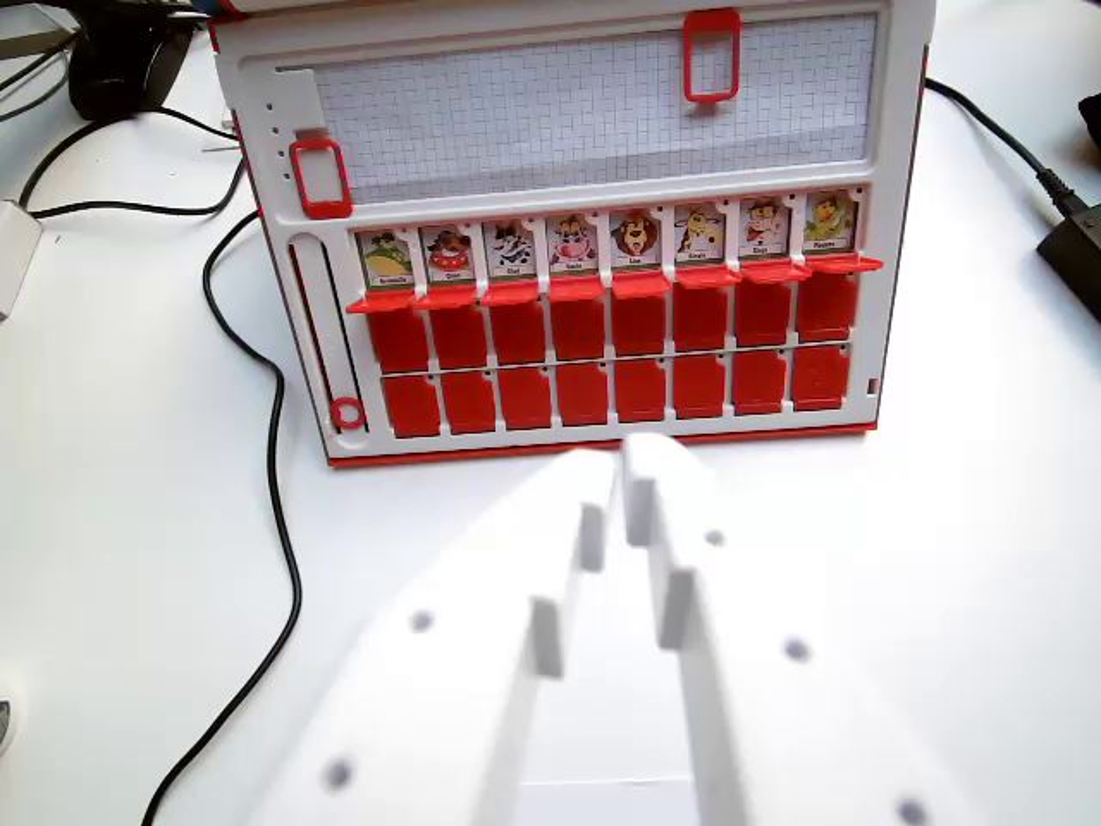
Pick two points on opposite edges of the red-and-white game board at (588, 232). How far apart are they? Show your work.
True span ≈ 30.8 cm
Opposite edges: (267, 232), (902, 232)
Apparent span = 902 − 267 = 635 px
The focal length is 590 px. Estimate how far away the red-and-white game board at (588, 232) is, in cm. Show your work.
Distance from the camera = focal length × true span / apparent span = 590 × 30.8 / 635 = 28.6 cm
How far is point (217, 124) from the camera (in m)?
0.460
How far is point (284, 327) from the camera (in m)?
0.385
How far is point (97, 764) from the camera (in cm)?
28.9
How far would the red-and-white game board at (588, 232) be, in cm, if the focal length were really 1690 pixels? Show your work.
Distance from the camera = focal length × true span / apparent span = 1690 × 30.8 / 635 = 82.0 cm
